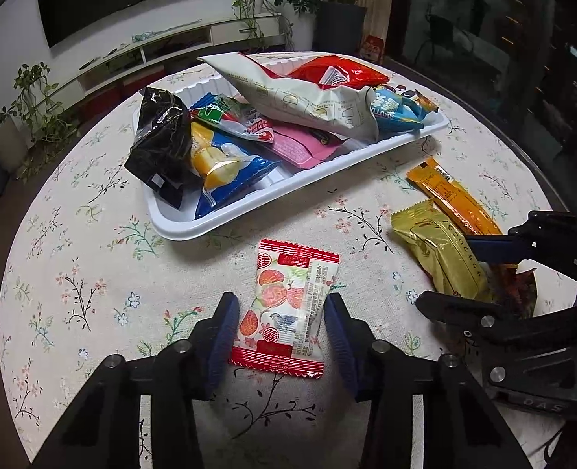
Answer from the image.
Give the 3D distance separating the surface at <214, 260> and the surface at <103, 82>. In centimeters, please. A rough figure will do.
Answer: They're about 213 centimetres apart.
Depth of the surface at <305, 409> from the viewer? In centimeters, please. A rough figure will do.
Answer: 11 centimetres, roughly.
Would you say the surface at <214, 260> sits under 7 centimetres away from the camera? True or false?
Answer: False
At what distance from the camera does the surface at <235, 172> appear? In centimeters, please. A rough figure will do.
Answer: The camera is 14 centimetres from the surface at <235, 172>.
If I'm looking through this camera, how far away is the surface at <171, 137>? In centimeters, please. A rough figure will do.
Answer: Approximately 14 centimetres.
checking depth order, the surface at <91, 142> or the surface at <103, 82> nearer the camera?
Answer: Should be the surface at <91, 142>.
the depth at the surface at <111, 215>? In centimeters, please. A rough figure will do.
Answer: Roughly 18 centimetres.
